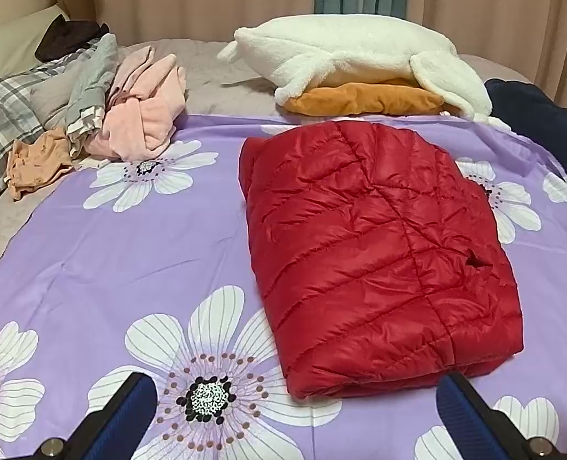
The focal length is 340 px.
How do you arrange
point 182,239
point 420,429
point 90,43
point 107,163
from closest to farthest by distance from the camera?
point 420,429 → point 182,239 → point 107,163 → point 90,43

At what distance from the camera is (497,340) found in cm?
20.4

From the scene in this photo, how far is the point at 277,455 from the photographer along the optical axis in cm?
21.8

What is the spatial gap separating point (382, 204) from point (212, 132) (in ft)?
1.60

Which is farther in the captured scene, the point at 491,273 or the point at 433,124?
the point at 433,124

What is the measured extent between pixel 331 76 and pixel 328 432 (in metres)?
0.58

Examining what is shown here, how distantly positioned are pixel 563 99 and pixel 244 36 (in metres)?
1.41

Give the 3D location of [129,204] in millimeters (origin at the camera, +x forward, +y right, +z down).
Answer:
(499, -243, -47)

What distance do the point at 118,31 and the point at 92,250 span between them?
130.5cm

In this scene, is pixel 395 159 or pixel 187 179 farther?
pixel 187 179

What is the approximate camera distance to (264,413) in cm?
24.7

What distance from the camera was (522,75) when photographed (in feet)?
3.13

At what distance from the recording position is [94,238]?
438 mm

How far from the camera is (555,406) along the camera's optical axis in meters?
0.22

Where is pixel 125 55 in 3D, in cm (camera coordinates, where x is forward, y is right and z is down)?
(64.5, -36.1, -41.6)

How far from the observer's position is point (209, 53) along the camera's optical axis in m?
1.10

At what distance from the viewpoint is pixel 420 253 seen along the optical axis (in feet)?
0.80

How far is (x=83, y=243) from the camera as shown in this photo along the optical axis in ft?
1.42

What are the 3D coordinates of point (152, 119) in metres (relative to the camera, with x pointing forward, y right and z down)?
(0.610, -0.256, -0.225)

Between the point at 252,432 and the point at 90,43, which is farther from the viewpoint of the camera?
the point at 90,43

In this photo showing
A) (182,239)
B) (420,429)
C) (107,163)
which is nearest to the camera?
(420,429)

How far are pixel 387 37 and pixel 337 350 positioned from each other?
1.992 feet

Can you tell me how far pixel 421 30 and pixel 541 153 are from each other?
1.204 ft
